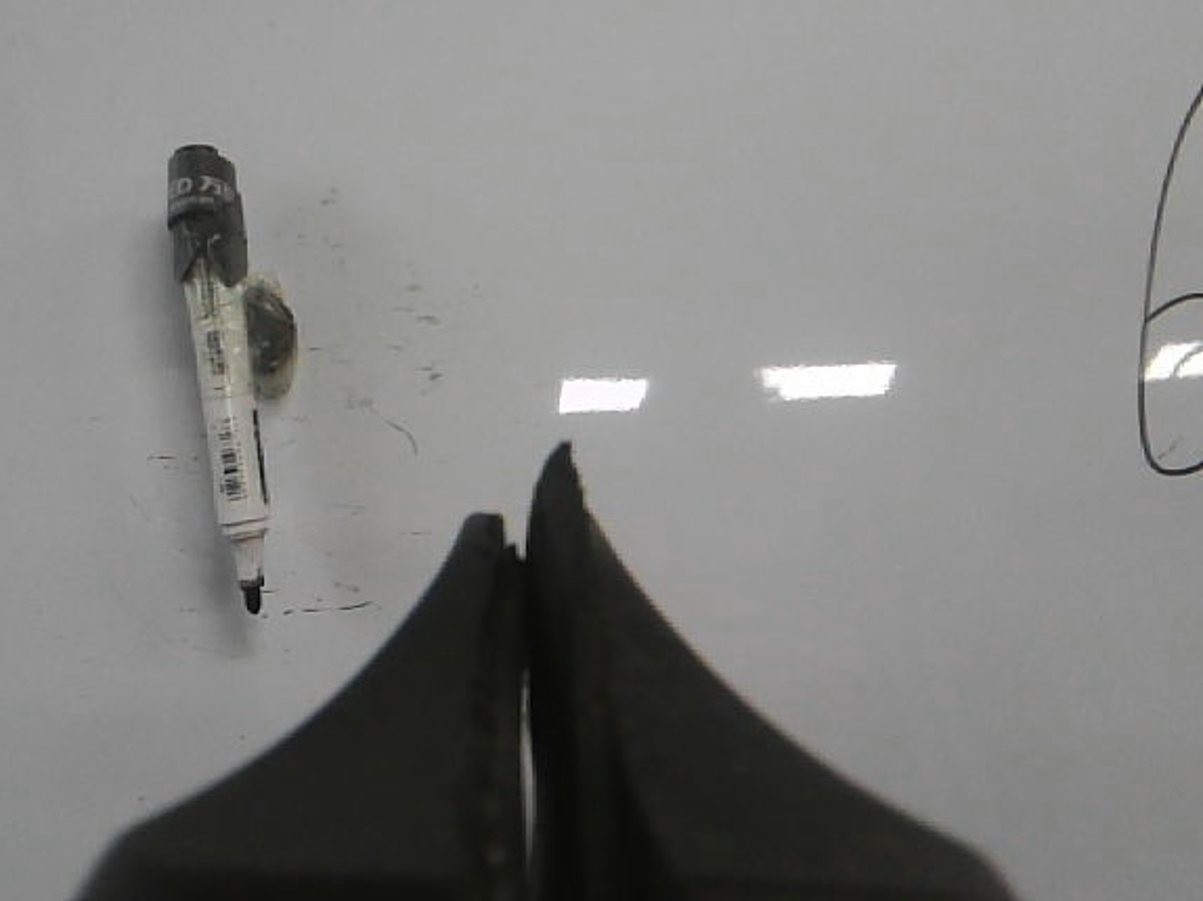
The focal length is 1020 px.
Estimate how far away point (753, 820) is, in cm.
6.3
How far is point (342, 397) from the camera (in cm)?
32.6
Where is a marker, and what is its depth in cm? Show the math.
Position in the image: (204, 200)
Opposite edges: (195, 145), (258, 608)
Size in the image = √((258 − 195)² + (608 − 145)²) = 467 px
Physical size ≈ 13.8 cm
Depth = focal length × physical size ÷ size in the image = 1020 × 13.8 ÷ 467 = 30.1 cm
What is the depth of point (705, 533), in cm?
32.6
